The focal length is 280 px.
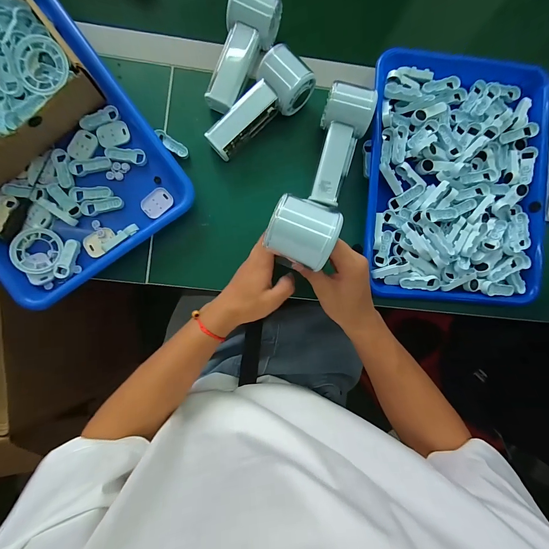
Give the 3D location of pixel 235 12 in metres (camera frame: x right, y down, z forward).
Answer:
(-0.047, -0.320, 0.346)

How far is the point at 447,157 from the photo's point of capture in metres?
0.39

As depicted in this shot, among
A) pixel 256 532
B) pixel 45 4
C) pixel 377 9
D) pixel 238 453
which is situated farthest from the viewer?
pixel 377 9

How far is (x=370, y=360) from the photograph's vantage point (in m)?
0.34

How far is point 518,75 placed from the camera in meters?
0.39

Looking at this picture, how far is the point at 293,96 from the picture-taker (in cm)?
34.7

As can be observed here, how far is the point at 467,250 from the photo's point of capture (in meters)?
0.37

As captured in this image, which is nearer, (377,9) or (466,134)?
(466,134)

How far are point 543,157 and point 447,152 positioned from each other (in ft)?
0.42

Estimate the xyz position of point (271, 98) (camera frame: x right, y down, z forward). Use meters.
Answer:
(-0.004, -0.219, 0.352)

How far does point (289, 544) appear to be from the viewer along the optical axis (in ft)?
0.61

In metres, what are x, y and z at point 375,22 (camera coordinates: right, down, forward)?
(0.366, -0.915, 1.029)

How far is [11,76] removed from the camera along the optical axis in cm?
29.5

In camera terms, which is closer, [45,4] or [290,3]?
[45,4]

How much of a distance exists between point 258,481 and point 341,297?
0.18 meters

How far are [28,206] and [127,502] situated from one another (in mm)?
355

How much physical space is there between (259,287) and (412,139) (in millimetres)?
288

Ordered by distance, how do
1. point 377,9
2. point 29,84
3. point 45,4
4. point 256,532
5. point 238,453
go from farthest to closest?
point 377,9, point 45,4, point 29,84, point 238,453, point 256,532

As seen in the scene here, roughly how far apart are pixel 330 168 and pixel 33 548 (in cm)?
43.0

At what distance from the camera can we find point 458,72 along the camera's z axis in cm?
38.0

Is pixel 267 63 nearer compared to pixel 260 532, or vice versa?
pixel 260 532

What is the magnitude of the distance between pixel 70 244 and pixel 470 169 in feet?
1.79

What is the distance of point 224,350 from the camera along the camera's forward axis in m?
0.42
